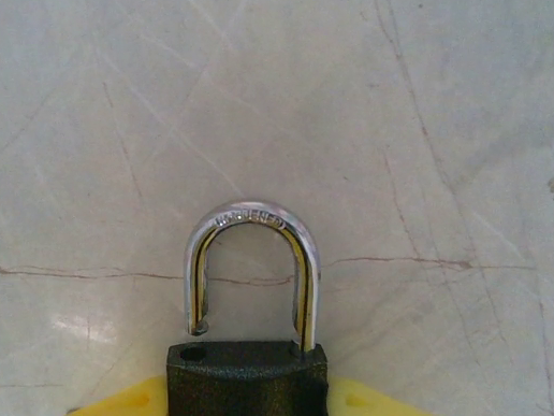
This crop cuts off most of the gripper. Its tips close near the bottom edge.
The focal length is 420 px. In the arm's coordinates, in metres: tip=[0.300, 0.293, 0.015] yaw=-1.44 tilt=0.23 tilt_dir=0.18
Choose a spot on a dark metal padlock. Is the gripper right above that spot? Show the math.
Dark metal padlock: at (244, 398)
Going straight down, the gripper lands at: (245, 402)
Offset right in the image ≈ 0.000 m
Offset up in the image ≈ 0.008 m
Image right, in the arm's axes = (cos(yaw), sin(yaw)) = (cos(-1.44), sin(-1.44)) = (0.130, -0.991)
Image up, in the arm's axes = (-sin(yaw), cos(yaw)) = (0.991, 0.130)
Move = offset right × image right + offset up × image up = 0.000 × (0.130, -0.991) + 0.008 × (0.991, 0.130) = (0.008, 0.001) m
Target = tip + move = (0.300, 0.293) + (0.008, 0.001) = (0.308, 0.294) m
Distance to move = √(0.008² + 0.001²) = 0.008 m
Lined up (within 0.02 m)? 0.008 < 0.02, so yes
